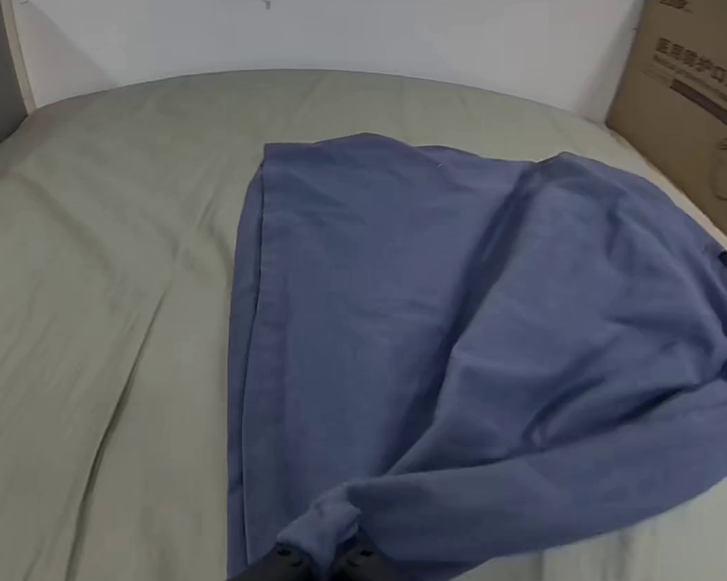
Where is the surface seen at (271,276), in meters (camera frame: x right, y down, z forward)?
(-0.058, -0.010, 0.246)

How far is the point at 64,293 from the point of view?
0.246m

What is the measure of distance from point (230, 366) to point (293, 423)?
2.27 inches

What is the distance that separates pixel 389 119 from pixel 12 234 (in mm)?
515

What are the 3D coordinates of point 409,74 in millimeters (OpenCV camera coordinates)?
(116, -518, 863)

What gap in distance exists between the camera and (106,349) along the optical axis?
0.705ft

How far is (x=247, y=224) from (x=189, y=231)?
6.1cm

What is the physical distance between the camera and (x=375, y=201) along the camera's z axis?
0.303 meters

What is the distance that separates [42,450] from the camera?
0.159m

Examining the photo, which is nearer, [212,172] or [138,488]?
[138,488]

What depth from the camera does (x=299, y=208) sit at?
294 mm

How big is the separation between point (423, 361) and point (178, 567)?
16.4cm

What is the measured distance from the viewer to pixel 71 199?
0.346 metres

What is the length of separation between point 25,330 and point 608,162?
0.863 meters

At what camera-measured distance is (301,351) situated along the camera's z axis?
0.208 m

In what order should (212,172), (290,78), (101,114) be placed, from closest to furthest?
(212,172) → (101,114) → (290,78)

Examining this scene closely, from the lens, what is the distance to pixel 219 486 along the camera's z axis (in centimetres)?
16.7

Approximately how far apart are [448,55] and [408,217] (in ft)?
2.511

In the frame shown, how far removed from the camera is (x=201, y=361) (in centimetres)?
21.9

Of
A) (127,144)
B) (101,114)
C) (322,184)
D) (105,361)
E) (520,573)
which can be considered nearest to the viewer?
(520,573)

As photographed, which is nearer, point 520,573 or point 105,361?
point 520,573

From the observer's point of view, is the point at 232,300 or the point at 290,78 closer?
the point at 232,300

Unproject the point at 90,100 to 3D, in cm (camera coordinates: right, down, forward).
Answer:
(-57.0, -44.6, 66.8)
